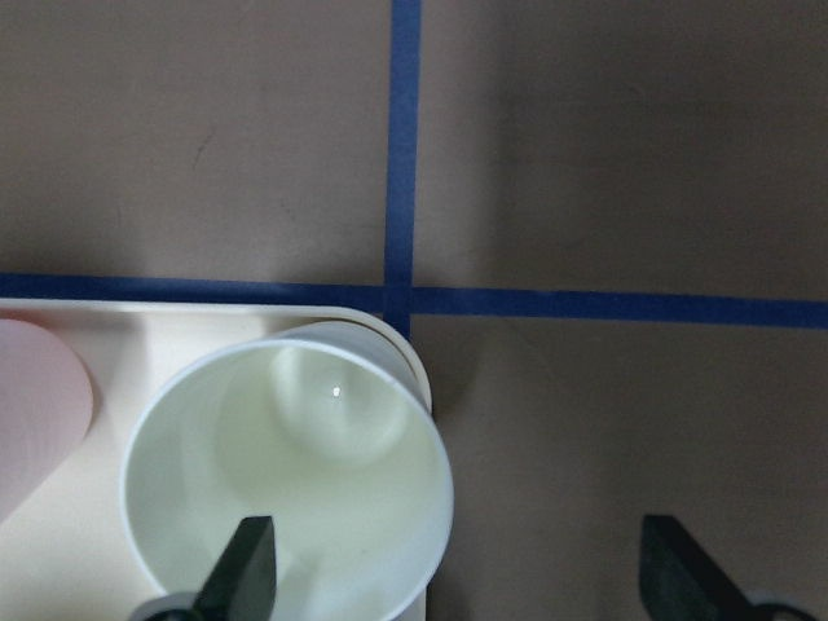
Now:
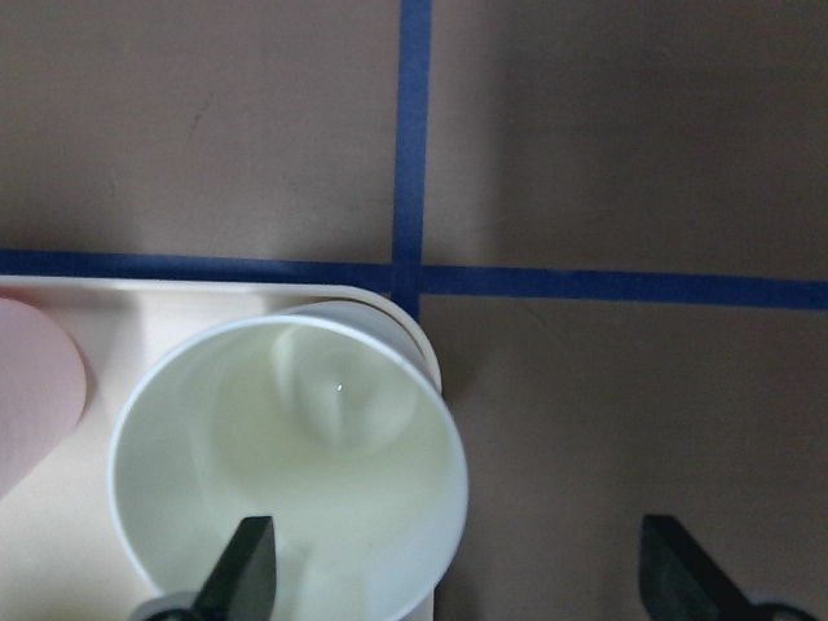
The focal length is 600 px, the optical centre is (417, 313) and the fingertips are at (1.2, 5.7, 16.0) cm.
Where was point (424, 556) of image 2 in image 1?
[414, 563]
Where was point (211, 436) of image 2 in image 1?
[215, 451]
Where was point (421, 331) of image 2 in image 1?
[412, 350]
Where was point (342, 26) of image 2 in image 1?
[336, 65]
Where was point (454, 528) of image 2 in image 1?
[441, 536]
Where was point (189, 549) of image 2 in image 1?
[194, 555]
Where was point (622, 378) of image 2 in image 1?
[604, 392]
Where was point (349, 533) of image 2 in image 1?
[344, 541]
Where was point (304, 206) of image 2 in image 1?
[301, 232]
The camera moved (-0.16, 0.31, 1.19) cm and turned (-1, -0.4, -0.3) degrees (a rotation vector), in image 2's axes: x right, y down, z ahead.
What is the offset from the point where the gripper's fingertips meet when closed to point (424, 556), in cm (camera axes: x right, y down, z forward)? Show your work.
Match in image 1: (414, 563)
Lens distortion: small
With the camera's turn undone = (414, 563) rotated by (1, 0.4, 0.3) degrees = (417, 551)
Shift in x = 417 − 424 = -7 px, too small to triangulate
Depth ≈ 14.4 cm
Right of the camera = (x − centre x) × depth / focal length = (424 − 417) × 14.4 / 600 = 0.2 cm
Down from the camera = (y − centre y) × depth / focal length = (556 − 313) × 14.4 / 600 = 5.8 cm
Offset = (right, down, depth) − fingertips = (0.2, 5.8, 14.4) − (1.2, 5.7, 16.0) = (-1.0, 0.1, -1.6) cm
Is that point where the fingertips would close? yes
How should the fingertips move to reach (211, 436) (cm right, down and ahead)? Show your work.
Match in image 1: (215, 451)
Lens distortion: small
With the camera's turn undone = (215, 451) rotated by (1, 0.4, 0.3) degrees = (220, 439)
Shift in x = 220 − 211 = 9 px, too small to triangulate
Depth ≈ 17.3 cm
Right of the camera = (x − centre x) × depth / focal length = (211 − 417) × 17.3 / 600 = -5.9 cm
Down from the camera = (y − centre y) × depth / focal length = (436 − 313) × 17.3 / 600 = 3.5 cm
Offset = (right, down, depth) − fingertips = (-5.9, 3.5, 17.3) − (1.2, 5.7, 16.0) = (-7.1, -2.2, 1.3) cm
Is that point where the fingertips would close? no
